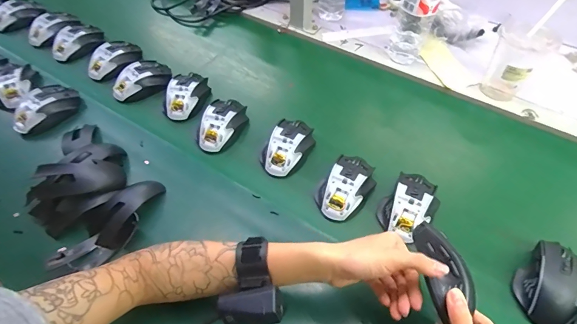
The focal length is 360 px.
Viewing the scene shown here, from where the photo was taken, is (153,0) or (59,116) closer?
(59,116)

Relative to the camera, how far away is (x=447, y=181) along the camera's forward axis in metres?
0.593

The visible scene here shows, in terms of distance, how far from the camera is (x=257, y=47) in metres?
0.842

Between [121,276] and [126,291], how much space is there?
18 millimetres

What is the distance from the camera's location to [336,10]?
33.47 inches

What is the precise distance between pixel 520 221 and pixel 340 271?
34.2 centimetres

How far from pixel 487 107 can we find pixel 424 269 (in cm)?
45.9

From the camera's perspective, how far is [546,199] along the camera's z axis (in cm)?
56.1

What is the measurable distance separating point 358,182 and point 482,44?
49.4 centimetres

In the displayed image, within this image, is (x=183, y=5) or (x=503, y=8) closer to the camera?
(x=503, y=8)

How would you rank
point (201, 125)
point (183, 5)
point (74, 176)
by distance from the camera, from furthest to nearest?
point (183, 5), point (201, 125), point (74, 176)

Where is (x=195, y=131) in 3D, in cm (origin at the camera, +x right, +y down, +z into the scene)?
(-16.6, -5.4, 64.0)

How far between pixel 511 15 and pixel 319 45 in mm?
440

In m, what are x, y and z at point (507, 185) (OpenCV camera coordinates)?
(0.356, 0.039, 0.582)

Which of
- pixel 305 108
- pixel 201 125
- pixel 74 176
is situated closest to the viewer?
pixel 74 176

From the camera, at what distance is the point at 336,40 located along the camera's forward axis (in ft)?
2.654

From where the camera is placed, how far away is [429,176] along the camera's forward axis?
603 millimetres

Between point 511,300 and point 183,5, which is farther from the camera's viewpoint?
point 183,5

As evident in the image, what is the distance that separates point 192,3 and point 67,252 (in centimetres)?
65.8

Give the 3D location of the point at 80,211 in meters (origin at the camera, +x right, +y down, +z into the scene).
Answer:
(-0.298, 0.071, 0.513)

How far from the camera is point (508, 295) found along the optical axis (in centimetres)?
46.4

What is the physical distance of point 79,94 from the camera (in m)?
0.686

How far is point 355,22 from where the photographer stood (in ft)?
2.787
